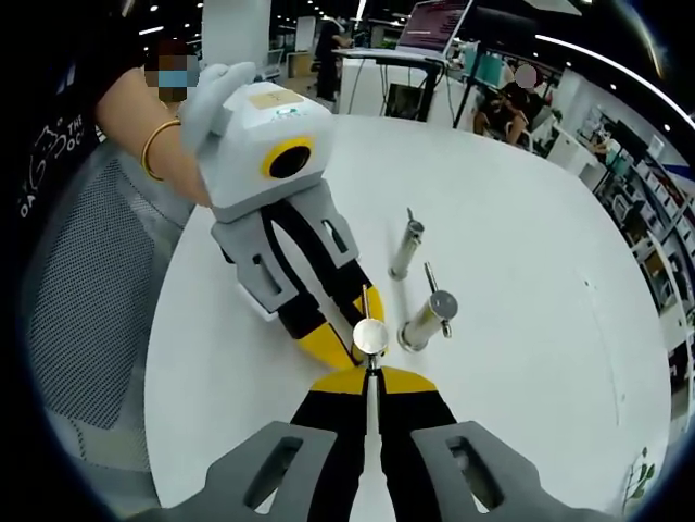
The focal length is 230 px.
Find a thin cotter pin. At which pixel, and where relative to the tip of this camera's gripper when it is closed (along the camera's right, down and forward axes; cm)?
(373, 362), offset (0.2, -1.1, -1.4)

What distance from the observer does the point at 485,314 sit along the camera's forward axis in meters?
0.20

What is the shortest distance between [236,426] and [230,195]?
160 mm

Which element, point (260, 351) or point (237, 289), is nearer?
point (260, 351)

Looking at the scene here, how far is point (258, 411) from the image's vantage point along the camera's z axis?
132mm

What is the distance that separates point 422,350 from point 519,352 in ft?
0.35

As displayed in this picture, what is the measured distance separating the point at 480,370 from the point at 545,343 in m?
0.10

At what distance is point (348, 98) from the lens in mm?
1559

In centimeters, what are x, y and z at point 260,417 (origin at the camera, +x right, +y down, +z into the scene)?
(-7.5, 11.2, 12.9)

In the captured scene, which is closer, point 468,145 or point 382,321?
point 382,321

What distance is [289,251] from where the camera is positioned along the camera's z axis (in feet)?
0.71

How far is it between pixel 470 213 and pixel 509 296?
0.413 feet

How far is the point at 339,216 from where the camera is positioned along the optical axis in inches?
6.05

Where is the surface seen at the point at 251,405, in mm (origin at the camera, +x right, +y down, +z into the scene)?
(-83, 104, 133)

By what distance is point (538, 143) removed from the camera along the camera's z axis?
223.2 cm

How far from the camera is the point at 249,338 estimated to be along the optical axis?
0.16 meters

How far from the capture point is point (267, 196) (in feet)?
0.38

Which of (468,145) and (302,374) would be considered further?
(468,145)
